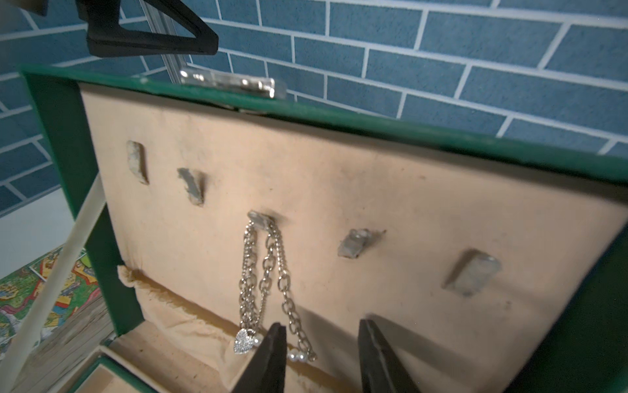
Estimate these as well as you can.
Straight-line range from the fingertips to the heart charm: 5.2 centimeters.
